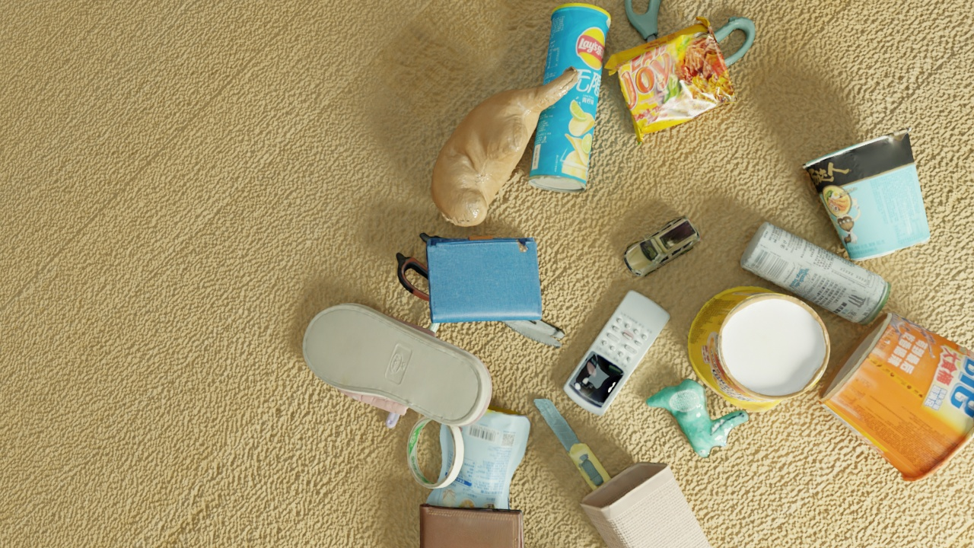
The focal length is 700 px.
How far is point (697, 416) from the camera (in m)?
0.775
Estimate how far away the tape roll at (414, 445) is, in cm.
82.4
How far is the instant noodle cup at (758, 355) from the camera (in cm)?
75.0
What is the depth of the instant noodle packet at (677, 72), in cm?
81.3
